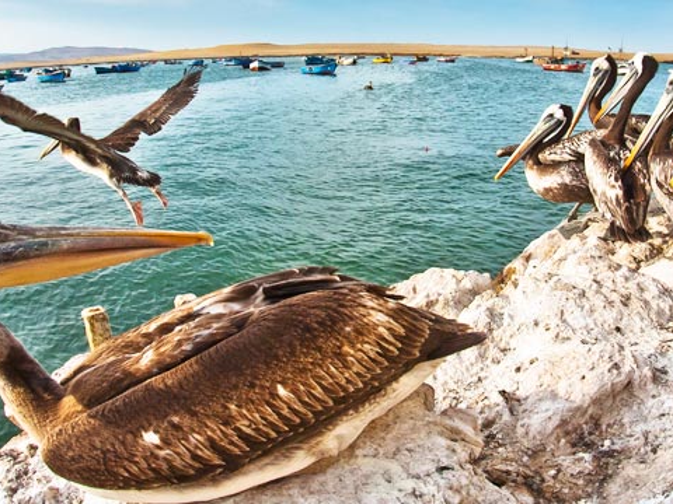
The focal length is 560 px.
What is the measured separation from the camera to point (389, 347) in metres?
2.77

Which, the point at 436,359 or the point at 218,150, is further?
the point at 218,150

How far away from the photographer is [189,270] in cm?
924

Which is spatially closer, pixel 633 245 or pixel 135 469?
pixel 135 469

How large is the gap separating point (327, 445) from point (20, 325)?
673cm

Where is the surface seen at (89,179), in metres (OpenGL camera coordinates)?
(-7.07, 2.07, -16.11)

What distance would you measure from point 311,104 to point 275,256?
1019 inches

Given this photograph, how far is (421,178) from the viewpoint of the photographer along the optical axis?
14.9m

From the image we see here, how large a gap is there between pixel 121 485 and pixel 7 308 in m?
7.01

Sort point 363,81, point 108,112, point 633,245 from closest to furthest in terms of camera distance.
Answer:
point 633,245
point 108,112
point 363,81

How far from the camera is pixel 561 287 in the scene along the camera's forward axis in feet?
13.6

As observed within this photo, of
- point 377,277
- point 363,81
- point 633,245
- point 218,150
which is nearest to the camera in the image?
point 633,245

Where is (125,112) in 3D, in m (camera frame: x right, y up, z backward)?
(-11.82, 7.83, -31.54)

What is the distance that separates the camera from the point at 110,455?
2.36 m

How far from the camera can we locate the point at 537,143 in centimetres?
887

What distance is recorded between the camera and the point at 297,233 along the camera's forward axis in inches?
429

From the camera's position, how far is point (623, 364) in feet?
10.4

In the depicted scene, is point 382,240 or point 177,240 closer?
point 177,240

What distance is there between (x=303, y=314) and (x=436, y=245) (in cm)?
763

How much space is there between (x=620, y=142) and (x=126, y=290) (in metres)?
7.52

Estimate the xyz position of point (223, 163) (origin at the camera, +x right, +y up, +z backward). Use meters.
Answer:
(-3.56, 2.81, -17.70)

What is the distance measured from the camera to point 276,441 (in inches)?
99.0

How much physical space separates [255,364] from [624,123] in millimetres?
7164
